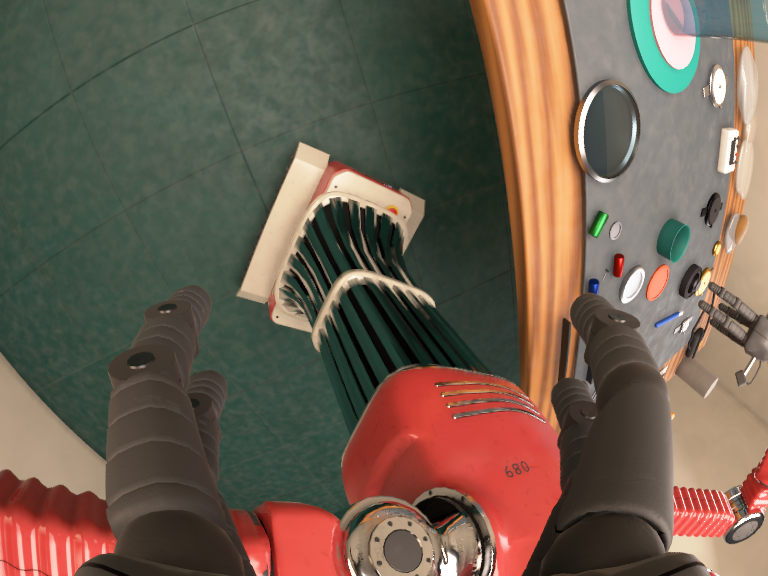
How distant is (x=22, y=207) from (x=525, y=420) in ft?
5.136

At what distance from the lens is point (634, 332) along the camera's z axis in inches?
3.59

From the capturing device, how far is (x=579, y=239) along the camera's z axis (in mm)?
712

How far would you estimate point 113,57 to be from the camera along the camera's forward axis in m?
0.772

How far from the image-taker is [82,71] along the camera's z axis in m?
0.747

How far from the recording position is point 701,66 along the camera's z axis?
0.592 metres

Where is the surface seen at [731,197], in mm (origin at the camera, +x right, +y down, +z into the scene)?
(1306, -340, 939)

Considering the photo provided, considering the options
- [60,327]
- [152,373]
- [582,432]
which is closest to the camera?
[152,373]

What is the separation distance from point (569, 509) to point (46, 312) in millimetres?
1662

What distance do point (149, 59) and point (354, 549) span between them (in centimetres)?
127.1

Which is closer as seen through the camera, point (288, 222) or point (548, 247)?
point (548, 247)

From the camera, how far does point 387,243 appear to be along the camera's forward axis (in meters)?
1.018

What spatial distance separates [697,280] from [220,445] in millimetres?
2138

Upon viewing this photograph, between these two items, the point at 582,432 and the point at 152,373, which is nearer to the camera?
the point at 152,373

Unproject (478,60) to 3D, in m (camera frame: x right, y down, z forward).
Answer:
(0.349, -0.840, 1.171)

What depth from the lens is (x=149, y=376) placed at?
2.61 inches

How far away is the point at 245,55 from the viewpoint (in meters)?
0.932

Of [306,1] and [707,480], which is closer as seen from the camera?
[306,1]

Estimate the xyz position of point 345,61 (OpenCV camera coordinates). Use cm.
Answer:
(-12.4, -72.8, 104.3)

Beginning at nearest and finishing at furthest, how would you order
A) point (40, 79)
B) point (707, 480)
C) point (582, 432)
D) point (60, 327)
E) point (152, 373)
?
point (152, 373) < point (582, 432) < point (40, 79) < point (60, 327) < point (707, 480)

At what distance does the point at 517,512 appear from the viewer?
318 mm

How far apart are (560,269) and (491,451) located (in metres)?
0.483

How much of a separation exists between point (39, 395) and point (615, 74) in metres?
2.296
